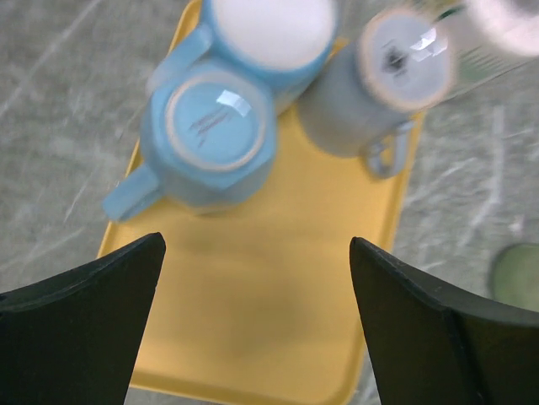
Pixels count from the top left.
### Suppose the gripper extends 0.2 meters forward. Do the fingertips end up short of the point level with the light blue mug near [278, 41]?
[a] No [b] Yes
a

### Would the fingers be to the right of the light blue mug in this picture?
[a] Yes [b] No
b

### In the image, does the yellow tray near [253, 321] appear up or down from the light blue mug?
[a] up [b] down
b

